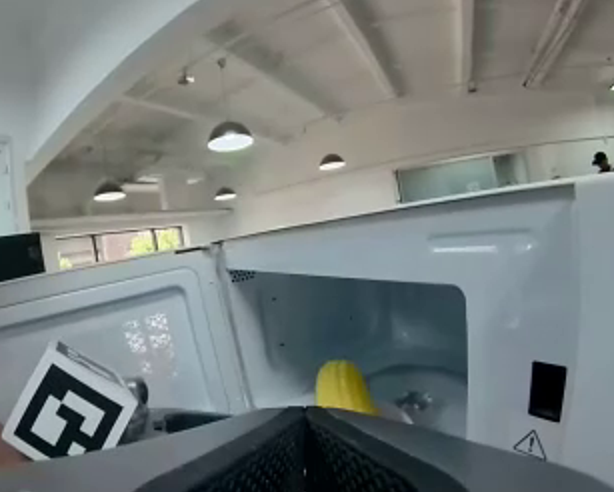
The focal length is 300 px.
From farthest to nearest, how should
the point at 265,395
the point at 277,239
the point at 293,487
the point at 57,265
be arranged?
the point at 57,265 > the point at 265,395 > the point at 277,239 > the point at 293,487

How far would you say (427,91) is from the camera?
15.344 ft

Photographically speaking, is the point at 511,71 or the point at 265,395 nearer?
the point at 265,395

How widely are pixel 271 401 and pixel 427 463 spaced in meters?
0.321

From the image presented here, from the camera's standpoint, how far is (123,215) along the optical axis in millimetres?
5137

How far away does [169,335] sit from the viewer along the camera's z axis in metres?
0.310

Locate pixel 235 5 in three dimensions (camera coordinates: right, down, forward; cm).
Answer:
(-34.2, -115.1, 120.6)

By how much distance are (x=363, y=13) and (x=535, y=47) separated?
8.860ft

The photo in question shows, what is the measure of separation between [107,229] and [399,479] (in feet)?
20.753

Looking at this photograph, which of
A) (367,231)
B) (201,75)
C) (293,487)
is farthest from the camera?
(201,75)

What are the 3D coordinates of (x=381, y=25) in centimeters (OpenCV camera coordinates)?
(91.4, -274.5, 322.6)

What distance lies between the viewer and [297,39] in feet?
10.660

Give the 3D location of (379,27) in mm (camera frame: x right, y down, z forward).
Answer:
(897, -2745, 3268)

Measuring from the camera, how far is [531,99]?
407.4 centimetres

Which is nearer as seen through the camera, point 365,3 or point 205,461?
point 205,461

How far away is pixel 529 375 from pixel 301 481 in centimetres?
8.7

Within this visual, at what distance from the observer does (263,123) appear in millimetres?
4821

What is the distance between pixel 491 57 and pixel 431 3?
5.222 feet

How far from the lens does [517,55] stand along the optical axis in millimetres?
3584

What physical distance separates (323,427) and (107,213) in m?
6.137

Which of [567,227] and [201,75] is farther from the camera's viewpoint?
[201,75]

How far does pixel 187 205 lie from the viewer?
5.495m

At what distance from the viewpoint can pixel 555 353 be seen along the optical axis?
0.231ft
